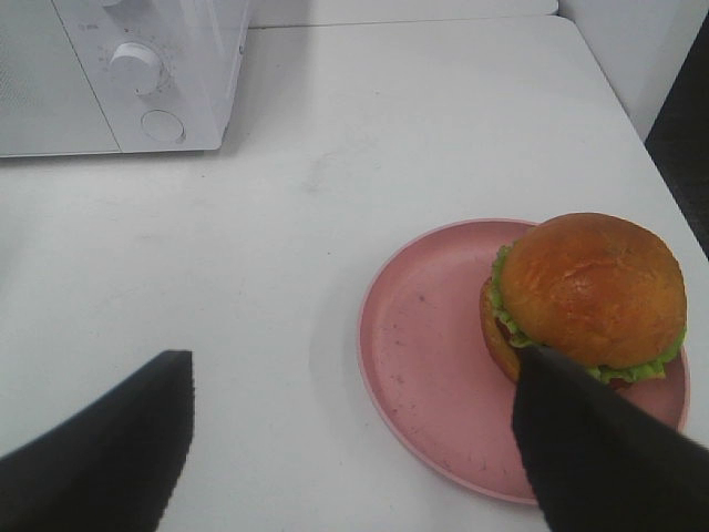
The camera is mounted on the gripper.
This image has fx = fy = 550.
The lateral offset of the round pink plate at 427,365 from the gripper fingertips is 53 mm to the right.
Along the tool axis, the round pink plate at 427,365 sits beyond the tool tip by 218 mm.
